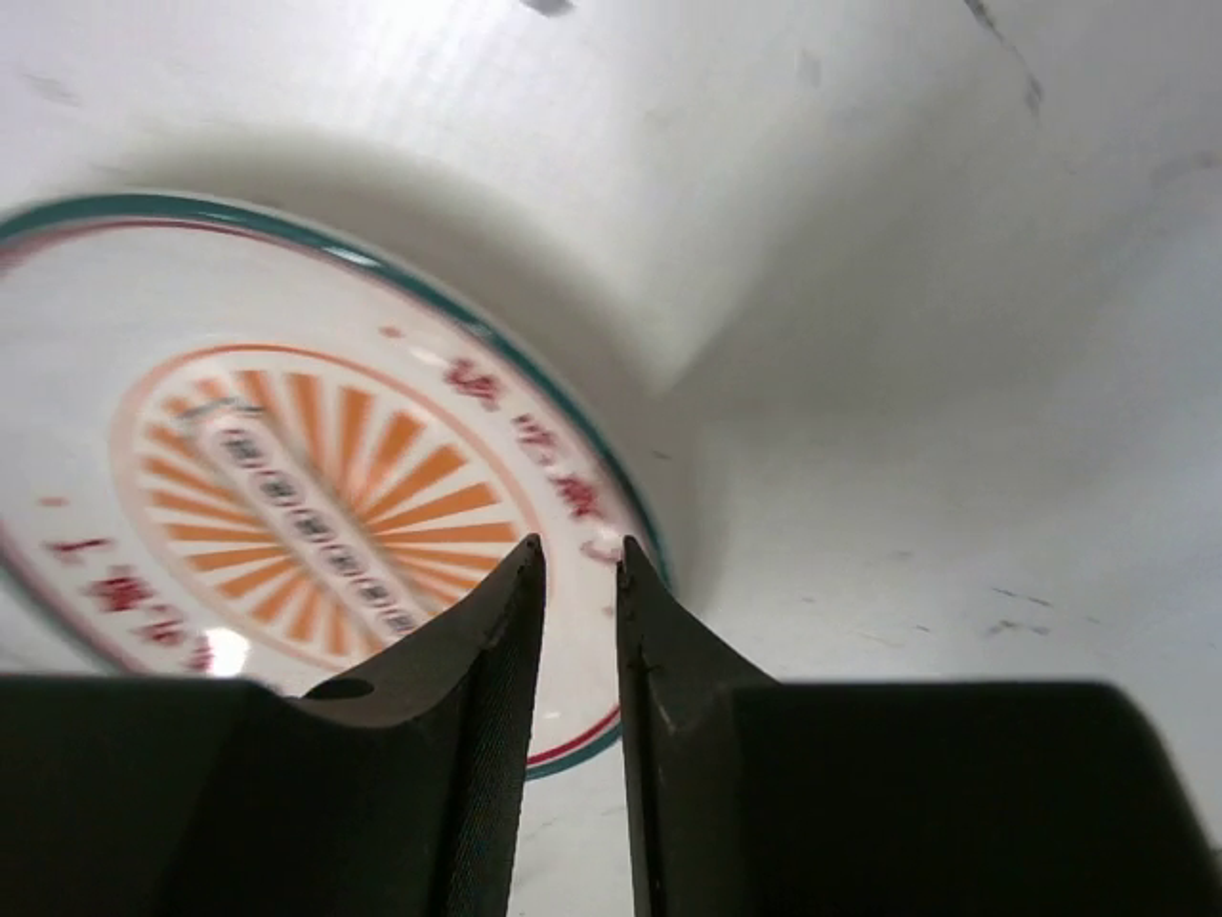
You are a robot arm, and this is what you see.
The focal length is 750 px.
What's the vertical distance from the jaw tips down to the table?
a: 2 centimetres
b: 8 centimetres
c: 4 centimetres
c
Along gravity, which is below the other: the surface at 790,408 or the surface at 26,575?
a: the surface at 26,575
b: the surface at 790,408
b
